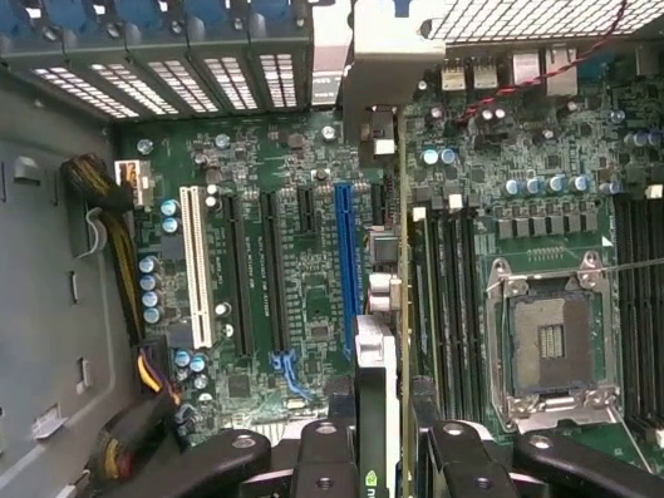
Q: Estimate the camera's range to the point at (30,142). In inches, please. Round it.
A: 8 in
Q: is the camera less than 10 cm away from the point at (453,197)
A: no
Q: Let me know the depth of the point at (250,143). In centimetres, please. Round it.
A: 27 cm
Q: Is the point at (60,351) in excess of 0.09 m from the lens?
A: yes
